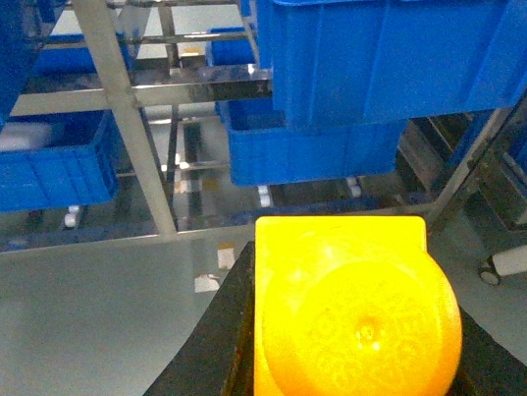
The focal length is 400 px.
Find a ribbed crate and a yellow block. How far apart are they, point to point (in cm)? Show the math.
Ribbed crate: pixel (392, 22), depth: about 39.7 cm
Yellow block: pixel (357, 310), depth: about 6.3 cm
Difference across the image: about 19.7 cm
Depth difference = 39.7 - 6.3 = 33.4 cm
Straight-line distance = sqrt(difference across the image^2 + depth difference^2) = sqrt(19.7^2 + 33.4^2) = 38.8 cm
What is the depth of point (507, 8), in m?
0.405
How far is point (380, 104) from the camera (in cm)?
47.2
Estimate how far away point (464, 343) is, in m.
0.069
